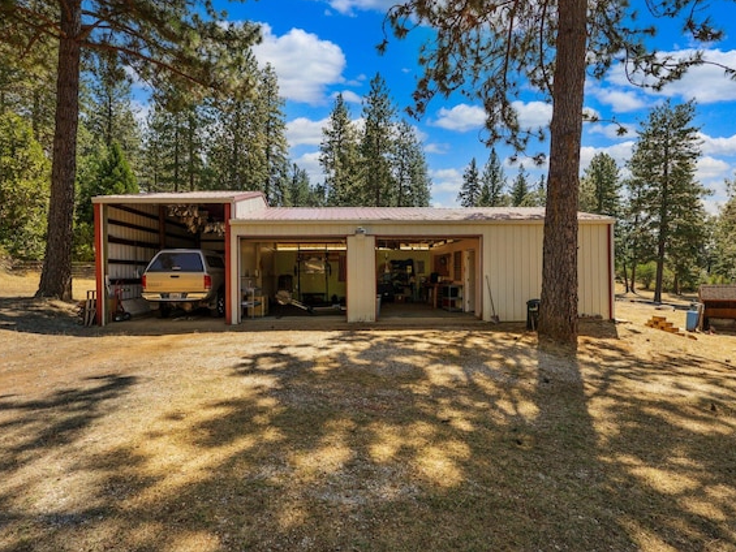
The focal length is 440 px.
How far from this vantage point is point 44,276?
39.5 ft

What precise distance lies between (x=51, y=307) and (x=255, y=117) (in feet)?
88.3

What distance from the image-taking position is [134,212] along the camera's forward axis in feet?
41.6

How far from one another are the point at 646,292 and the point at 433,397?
45.0 m

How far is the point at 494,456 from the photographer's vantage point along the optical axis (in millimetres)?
3788

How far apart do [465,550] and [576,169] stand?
311 inches

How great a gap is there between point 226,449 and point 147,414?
1291 mm

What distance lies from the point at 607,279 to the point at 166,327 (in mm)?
11425

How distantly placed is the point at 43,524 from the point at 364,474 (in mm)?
2048

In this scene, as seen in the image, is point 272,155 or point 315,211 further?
point 272,155

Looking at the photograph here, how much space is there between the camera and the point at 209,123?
33620 mm

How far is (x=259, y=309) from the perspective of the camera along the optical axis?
12.8 meters

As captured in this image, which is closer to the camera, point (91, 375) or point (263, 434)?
point (263, 434)

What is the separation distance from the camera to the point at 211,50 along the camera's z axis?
1206 cm

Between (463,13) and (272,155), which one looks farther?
(272,155)

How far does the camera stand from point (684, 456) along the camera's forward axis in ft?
13.0

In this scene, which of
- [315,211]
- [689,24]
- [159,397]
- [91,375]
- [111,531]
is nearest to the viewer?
[111,531]

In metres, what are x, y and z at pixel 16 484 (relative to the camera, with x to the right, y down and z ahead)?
(-2.47, 1.47, 3.03)

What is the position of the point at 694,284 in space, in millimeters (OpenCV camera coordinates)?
(26191, 679, 35683)

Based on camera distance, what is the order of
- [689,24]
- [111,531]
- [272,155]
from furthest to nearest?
1. [272,155]
2. [689,24]
3. [111,531]

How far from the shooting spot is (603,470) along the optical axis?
3.62 m

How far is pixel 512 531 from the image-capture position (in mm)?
2710

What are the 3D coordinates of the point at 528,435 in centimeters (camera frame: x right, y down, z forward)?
(156, 156, 431)
